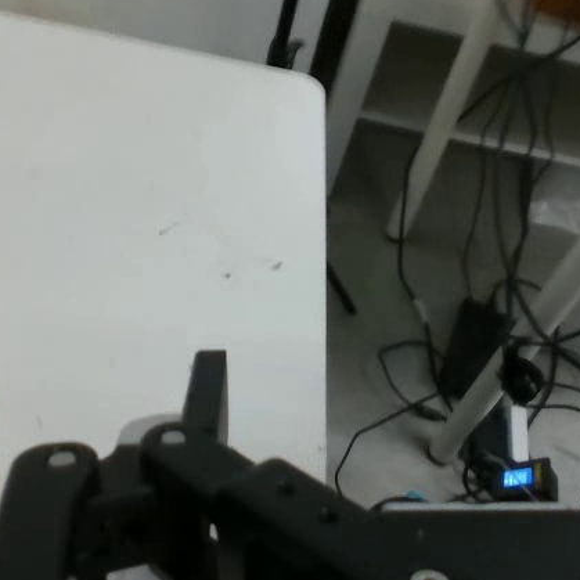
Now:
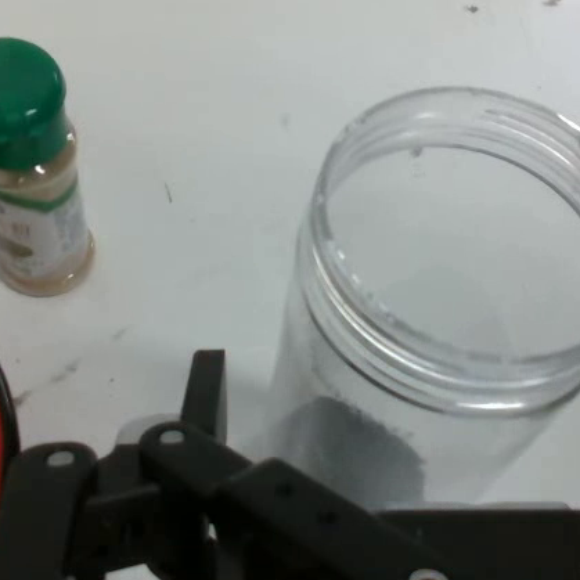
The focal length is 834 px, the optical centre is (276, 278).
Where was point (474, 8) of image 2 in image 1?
[228, 275]
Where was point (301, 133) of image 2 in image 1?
[121, 371]
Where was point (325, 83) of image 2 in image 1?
[135, 335]
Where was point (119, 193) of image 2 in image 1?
[7, 425]
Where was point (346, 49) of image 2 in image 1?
[148, 309]
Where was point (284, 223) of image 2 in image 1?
[113, 434]
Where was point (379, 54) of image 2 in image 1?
[169, 311]
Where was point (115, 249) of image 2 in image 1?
[7, 464]
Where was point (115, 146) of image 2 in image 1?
[2, 392]
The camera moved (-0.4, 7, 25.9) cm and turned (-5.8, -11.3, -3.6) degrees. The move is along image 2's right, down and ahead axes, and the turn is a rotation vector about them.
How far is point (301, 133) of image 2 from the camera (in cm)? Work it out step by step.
In image 1: (121, 371)
Lens distortion: small
With the camera's turn undone = (121, 371) rotated by (5.8, 11.3, 3.6) degrees = (285, 281)
Shift in y = 281 − 133 = 148 px
Pixels from centre = 281 − 278 = 3 px
Depth = (focal length × move down − pixels from centre × move ahead) / shift = (834 × 7 − 3 × 25.9) / 148 = (5838 − 77.7) / 148 = 5760.3 / 148 = 38.9 cm
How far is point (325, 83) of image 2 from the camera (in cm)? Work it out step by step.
In image 1: (135, 335)
Lens distortion: small
With the camera's turn undone = (135, 335) rotated by (5.8, 11.3, 3.6) degrees = (300, 246)
Shift in y = 246 − 83 = 163 px
Pixels from centre = 246 − 278 = -32 px
Depth = (focal length × move down − pixels from centre × move ahead) / shift = (834 × 7 − (-32) × 25.9) / 163 = (5838 − (-828.8)) / 163 = 6666.8 / 163 = 40.9 cm
